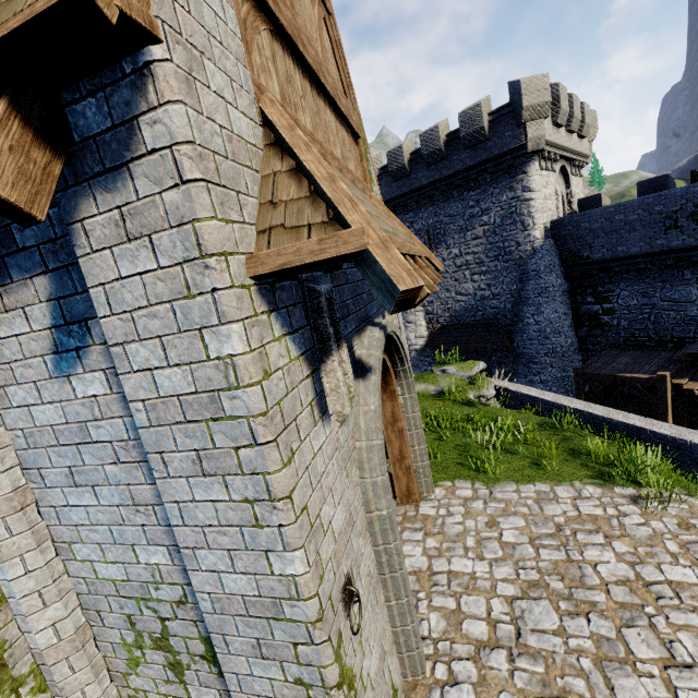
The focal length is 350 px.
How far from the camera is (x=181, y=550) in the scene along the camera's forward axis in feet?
8.14

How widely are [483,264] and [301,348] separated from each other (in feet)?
68.9

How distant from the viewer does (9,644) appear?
10.2ft

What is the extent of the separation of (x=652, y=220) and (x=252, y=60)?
2007cm

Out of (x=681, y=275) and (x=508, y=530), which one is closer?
(x=508, y=530)

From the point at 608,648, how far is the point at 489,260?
1974 centimetres

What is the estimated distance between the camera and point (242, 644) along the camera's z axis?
2555 mm

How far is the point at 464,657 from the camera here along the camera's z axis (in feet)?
13.8

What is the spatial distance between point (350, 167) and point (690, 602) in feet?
24.5

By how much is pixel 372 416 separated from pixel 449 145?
21265 mm

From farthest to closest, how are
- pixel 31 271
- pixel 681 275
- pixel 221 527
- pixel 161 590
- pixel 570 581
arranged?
1. pixel 681 275
2. pixel 570 581
3. pixel 161 590
4. pixel 31 271
5. pixel 221 527

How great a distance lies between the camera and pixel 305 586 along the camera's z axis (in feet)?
7.47

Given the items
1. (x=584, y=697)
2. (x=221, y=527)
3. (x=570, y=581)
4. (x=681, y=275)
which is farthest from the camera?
(x=681, y=275)

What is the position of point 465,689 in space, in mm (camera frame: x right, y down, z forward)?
(1290, 3784, 3875)

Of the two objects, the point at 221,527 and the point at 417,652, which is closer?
the point at 221,527

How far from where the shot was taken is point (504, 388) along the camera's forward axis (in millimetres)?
12258

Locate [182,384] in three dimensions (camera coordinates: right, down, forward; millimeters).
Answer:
(-1011, 215, 2121)

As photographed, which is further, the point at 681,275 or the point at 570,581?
the point at 681,275

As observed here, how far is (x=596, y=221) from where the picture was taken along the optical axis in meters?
17.7

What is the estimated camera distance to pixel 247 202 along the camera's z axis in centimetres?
221

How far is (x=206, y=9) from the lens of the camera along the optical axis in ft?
6.85

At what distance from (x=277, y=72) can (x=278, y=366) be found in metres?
2.90

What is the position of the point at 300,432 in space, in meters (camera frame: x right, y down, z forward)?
(-0.34, 0.58, 2.44)
